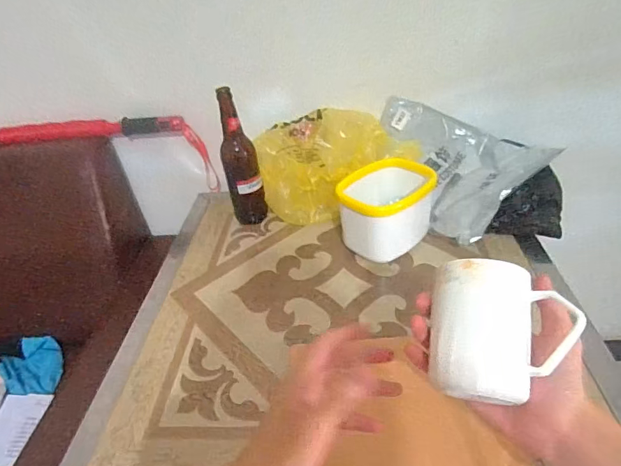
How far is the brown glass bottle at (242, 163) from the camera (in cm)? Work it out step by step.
Endpoints: (220, 87), (256, 224)
Real size ≈ 25.5 cm
Size in pixels = √((256 − 220)² + (224 − 87)²) = 142 px
Focal length ≈ 420 px
Distance = focal length × real size / size in pixels = 420 × 25.5 / 142 = 75.4 cm
